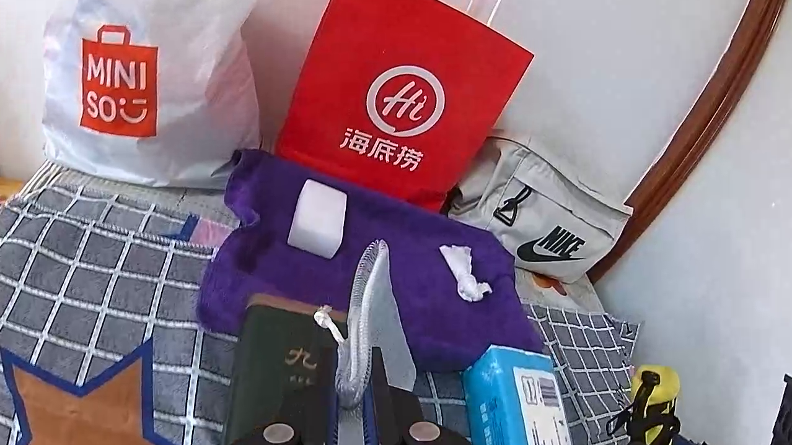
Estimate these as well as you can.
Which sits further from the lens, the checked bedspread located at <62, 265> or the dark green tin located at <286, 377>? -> The checked bedspread, by depth.
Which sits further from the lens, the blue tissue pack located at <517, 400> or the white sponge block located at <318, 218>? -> The white sponge block, by depth.
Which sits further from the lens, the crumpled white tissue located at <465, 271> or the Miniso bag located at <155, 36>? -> The crumpled white tissue, by depth.
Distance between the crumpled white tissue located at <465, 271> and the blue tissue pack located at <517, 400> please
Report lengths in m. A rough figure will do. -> About 0.20 m apart.
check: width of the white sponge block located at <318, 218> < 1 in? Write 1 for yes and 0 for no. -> 0
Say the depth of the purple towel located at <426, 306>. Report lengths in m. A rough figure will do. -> It's roughly 0.41 m from the lens.
